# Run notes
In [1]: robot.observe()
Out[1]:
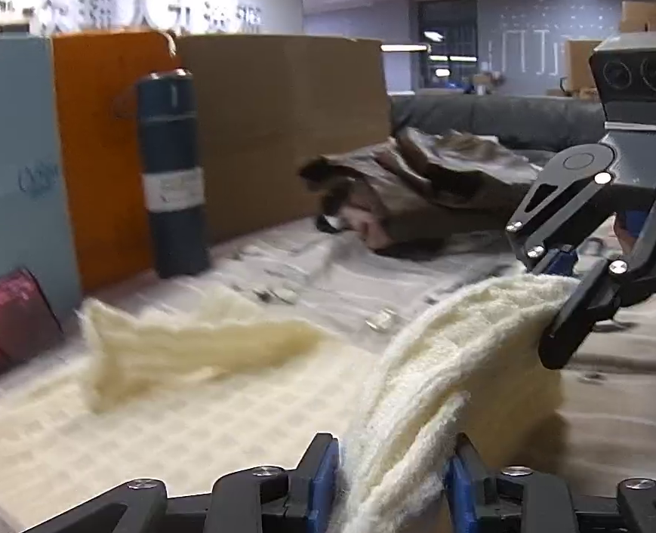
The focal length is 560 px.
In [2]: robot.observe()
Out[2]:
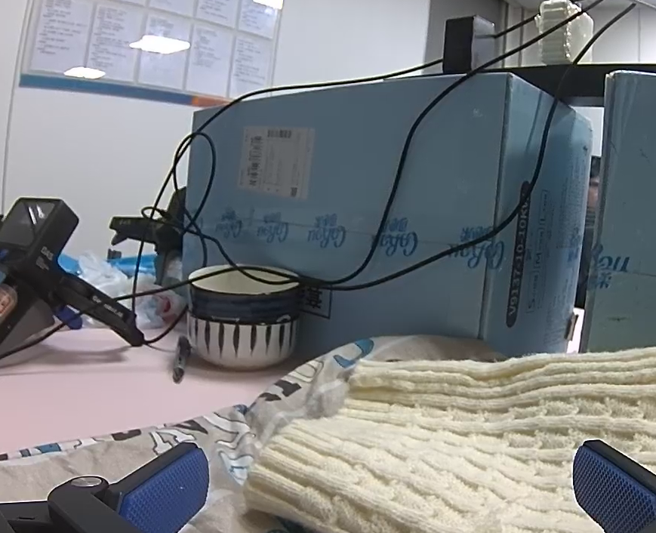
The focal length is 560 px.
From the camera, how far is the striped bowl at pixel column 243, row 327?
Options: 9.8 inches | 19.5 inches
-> 19.5 inches
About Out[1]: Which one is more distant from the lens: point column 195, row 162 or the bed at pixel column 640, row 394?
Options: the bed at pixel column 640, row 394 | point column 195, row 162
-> point column 195, row 162
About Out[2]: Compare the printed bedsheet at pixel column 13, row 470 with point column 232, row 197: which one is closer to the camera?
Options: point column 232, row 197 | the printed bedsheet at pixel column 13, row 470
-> the printed bedsheet at pixel column 13, row 470
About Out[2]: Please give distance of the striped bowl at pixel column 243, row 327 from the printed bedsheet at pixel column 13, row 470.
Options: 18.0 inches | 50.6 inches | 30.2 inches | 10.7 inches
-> 10.7 inches
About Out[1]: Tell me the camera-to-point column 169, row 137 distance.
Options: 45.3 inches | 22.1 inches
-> 22.1 inches
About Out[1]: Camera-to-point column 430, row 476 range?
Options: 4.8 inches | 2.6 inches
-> 4.8 inches
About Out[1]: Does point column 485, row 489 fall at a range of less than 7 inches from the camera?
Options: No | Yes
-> Yes
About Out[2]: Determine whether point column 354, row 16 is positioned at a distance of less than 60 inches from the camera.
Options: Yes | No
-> No
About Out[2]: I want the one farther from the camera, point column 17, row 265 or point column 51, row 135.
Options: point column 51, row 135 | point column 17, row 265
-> point column 51, row 135
